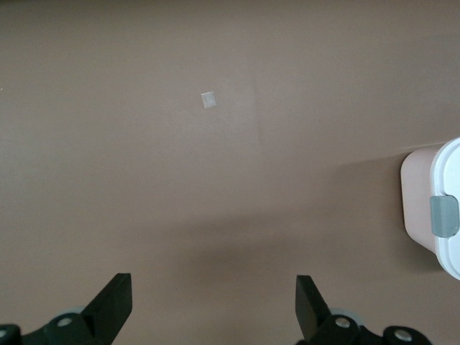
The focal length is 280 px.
[request] The lid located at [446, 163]: lateral and vertical shift needed to align the TCP?
A: 33.4 cm to the right and 5.8 cm down
B: 33.4 cm to the right and 5.8 cm up
C: 33.4 cm to the left and 5.8 cm up
D: 33.4 cm to the left and 5.8 cm down
[reply] B
[request] Along the approach axis only, how far from the fingertips to the lid?
A: 26.0 cm
B: 15.8 cm
[reply] A
